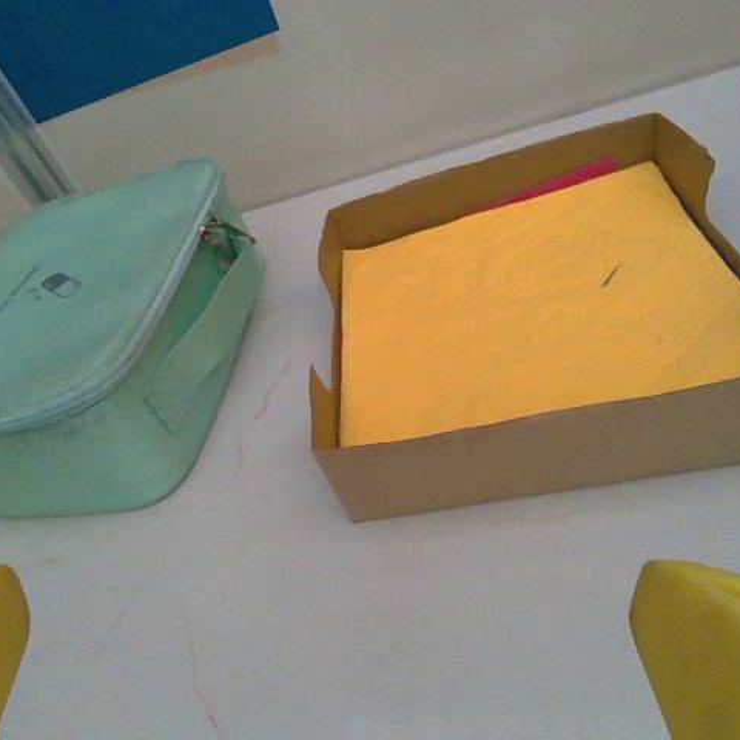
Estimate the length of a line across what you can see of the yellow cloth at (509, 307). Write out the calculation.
Physical span ≈ 20.0 cm
Endpoints: (342, 343), (722, 263)
Span in the image = √((722 - 342)² + (343 - 263)²) = 388 px
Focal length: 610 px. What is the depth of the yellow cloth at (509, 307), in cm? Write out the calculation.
Depth = focal length × physical span / span in the image = 610 × 20.0 / 388 = 31.4 cm
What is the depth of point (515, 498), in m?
0.28
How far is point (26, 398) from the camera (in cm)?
31.5
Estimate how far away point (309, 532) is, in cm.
30.5
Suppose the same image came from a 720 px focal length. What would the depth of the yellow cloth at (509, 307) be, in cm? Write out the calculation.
Depth = focal length × physical span / span in the image = 720 × 20.0 / 388 = 37.1 cm
